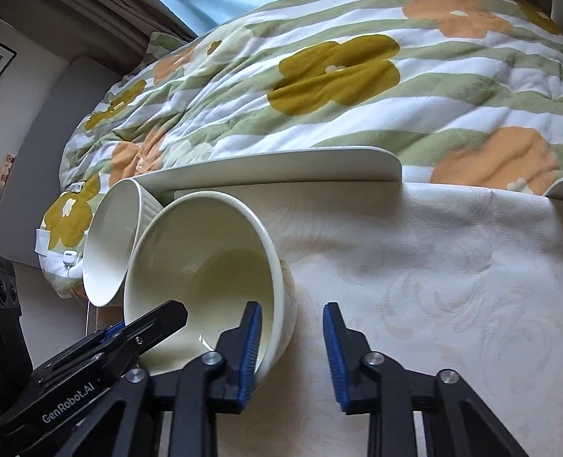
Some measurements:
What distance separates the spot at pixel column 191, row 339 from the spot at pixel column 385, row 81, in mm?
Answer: Roughly 468 millimeters.
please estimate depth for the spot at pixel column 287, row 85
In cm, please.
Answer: The depth is 46.8 centimeters.
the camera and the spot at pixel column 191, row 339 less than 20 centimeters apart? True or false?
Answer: True
